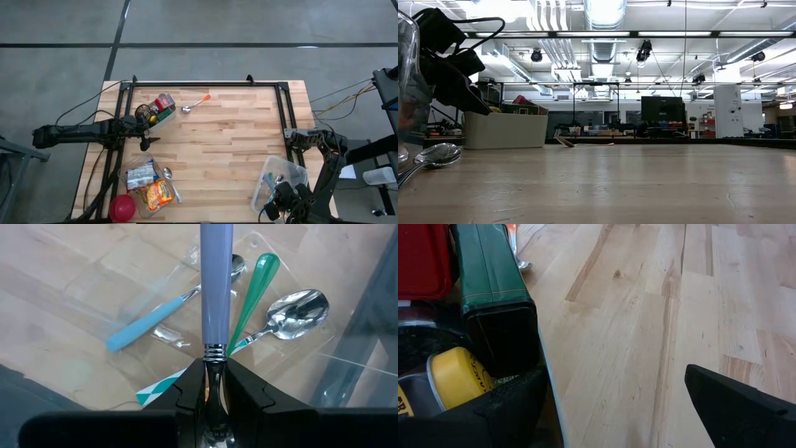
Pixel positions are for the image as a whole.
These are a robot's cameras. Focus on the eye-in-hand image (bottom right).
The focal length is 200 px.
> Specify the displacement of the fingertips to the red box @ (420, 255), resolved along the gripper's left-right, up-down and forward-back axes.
8.3cm left, 5.9cm up, 0.8cm back.
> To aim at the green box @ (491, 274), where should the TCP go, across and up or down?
5.5cm left, 5.2cm up.
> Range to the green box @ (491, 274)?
About 8.3cm.
